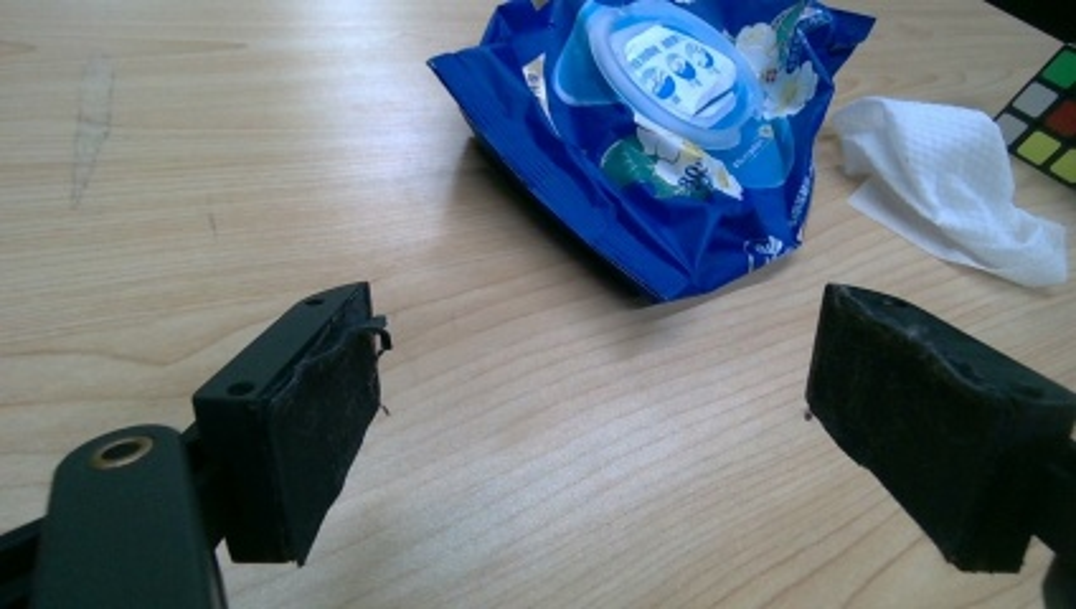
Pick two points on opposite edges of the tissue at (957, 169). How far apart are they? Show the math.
True span ≈ 6.0 cm
Opposite edges: (931, 253), (975, 112)
Span in the image = √((975 - 931)² + (253 - 112)²) = 148 px
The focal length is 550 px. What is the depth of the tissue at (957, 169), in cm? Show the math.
Depth = focal length · true span / span in the image = 550 · 6.0 / 148 = 22.3 cm
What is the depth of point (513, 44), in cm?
20.9
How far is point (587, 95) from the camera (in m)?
0.209
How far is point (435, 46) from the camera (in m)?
0.263
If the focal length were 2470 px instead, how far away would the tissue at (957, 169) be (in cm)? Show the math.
Depth = focal length · true span / span in the image = 2470 · 6.0 / 148 = 100.1 cm
